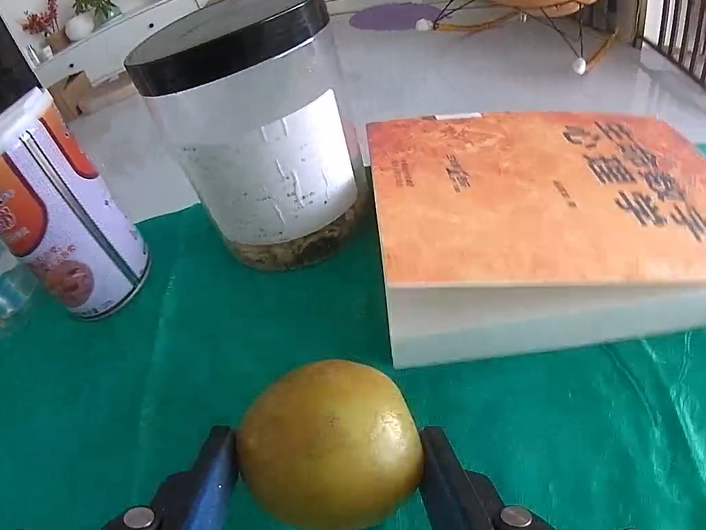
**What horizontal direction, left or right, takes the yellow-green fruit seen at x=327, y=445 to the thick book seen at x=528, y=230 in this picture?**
right

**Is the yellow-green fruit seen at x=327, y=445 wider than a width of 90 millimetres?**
no

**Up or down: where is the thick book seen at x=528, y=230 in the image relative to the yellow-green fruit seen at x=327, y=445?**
up

